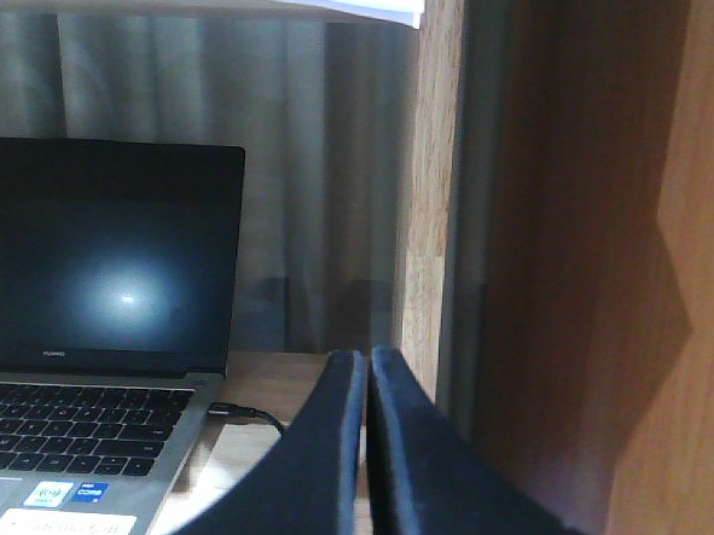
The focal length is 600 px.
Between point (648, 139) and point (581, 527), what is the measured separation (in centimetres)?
24.3

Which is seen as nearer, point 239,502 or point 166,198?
point 239,502

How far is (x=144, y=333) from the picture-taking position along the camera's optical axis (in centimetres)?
54.0

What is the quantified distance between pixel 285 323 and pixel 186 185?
0.22 metres

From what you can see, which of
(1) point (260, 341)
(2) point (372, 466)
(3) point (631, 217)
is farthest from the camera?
(1) point (260, 341)

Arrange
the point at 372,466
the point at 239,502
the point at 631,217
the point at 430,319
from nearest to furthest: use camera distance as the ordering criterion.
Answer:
the point at 239,502, the point at 372,466, the point at 430,319, the point at 631,217

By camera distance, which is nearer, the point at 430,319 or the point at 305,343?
the point at 430,319

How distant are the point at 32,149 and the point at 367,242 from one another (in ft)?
1.17

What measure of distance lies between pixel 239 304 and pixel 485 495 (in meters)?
0.63

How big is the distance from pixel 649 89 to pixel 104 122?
530 millimetres

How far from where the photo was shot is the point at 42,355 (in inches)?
21.24

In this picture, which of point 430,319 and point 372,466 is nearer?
point 372,466

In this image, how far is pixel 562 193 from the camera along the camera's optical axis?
20.64 inches

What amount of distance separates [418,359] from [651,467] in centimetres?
17.2

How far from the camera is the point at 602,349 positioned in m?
0.45

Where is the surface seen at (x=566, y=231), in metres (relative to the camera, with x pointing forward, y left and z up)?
(0.513, -0.179, 0.031)

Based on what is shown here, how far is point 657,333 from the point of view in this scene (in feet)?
1.12

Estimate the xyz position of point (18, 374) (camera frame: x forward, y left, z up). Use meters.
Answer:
(0.524, 0.289, -0.092)

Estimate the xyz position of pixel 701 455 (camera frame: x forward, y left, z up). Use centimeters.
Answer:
(30.9, -17.4, -9.5)

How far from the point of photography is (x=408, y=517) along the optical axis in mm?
67

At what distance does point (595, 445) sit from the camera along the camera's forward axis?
465mm

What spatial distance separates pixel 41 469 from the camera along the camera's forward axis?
405 millimetres

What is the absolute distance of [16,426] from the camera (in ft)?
1.48
